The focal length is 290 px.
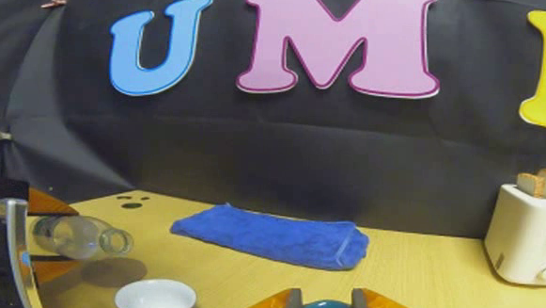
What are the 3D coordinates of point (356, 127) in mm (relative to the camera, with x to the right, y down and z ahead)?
(147, -56, 494)

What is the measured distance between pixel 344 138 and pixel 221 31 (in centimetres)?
37.5

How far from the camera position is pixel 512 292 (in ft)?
0.772

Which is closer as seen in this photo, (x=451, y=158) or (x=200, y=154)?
(x=451, y=158)

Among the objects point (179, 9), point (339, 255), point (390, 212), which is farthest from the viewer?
point (179, 9)

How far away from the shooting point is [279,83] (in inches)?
20.81

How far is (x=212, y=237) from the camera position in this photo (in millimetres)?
469

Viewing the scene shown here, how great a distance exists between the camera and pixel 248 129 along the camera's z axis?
0.585m

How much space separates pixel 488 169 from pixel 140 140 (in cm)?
83.5

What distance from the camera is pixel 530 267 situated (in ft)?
0.772

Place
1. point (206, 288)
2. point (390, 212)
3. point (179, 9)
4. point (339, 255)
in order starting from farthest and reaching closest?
point (179, 9), point (390, 212), point (339, 255), point (206, 288)

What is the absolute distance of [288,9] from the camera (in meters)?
0.484

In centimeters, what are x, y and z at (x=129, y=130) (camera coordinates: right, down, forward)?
(-42.1, -9.5, 73.7)

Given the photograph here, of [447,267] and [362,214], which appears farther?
[362,214]

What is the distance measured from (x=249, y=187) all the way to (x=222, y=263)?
25.4cm

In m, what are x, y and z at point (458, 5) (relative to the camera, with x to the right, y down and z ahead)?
(0.309, -0.341, 0.359)

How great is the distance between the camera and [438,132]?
0.436m

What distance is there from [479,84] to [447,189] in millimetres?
237

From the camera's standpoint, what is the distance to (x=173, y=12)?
0.591 meters

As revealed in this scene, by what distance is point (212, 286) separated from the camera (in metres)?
0.320

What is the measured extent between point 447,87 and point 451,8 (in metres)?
0.187

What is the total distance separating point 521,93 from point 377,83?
0.281 metres
